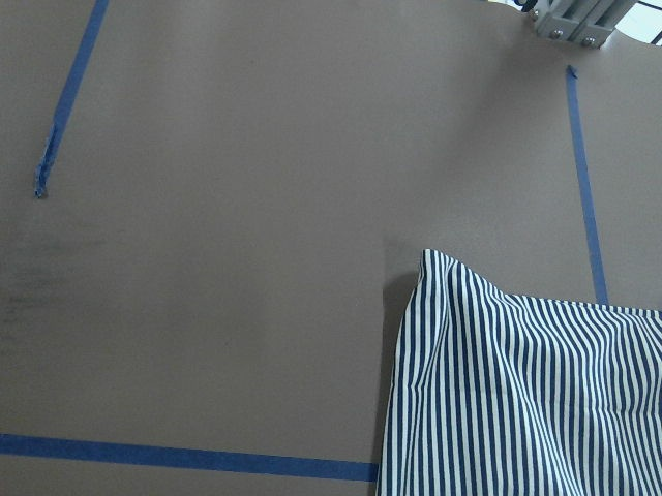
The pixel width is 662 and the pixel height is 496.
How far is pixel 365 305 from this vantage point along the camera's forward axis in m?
0.320

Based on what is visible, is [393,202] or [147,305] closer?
[147,305]

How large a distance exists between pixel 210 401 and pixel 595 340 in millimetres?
257

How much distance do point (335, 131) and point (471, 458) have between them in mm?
243

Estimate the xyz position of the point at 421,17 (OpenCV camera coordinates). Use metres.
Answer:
(0.080, -0.208, 0.427)

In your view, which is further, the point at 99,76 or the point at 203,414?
the point at 99,76

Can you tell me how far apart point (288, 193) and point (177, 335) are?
4.77 inches

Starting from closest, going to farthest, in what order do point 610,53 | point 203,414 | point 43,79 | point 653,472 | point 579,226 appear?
point 203,414
point 653,472
point 43,79
point 579,226
point 610,53

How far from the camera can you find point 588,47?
0.449 m

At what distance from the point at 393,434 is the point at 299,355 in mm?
73

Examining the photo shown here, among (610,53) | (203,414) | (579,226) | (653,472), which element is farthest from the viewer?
(610,53)

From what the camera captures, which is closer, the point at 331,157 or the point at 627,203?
the point at 331,157

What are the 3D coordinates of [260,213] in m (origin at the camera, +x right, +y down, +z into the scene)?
(-0.049, -0.026, 0.330)

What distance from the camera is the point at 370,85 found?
1.275 feet

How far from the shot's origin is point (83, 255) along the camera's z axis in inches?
11.77

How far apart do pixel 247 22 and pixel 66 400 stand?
30.7cm

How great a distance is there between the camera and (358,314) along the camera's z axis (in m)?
0.317

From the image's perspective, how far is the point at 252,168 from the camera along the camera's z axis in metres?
0.342

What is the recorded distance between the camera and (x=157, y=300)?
29.7cm

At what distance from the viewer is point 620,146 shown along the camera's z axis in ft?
1.345

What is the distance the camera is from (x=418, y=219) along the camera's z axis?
351mm

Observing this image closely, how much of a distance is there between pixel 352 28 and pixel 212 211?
0.206 metres

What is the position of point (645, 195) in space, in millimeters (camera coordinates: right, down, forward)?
(258, -45, 394)
